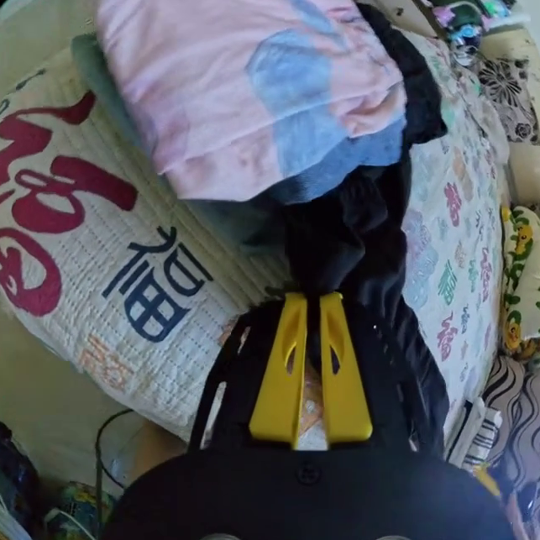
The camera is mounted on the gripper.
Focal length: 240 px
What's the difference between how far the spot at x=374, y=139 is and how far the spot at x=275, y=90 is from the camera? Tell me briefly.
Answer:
Estimated 0.077 m.
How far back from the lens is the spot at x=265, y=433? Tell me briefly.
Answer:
About 0.059 m from the camera.
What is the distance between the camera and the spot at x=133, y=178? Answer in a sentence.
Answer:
I'd say 0.191 m.
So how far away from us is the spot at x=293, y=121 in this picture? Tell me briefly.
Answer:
Maybe 0.107 m.
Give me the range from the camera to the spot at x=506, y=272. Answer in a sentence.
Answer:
I'd estimate 0.824 m.
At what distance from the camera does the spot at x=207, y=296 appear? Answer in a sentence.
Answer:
Its depth is about 0.216 m.
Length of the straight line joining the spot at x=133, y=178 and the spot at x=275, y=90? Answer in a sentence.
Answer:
That's roughly 0.159 m.
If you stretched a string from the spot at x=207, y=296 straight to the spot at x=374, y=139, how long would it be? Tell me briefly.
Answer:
0.202 m or so.
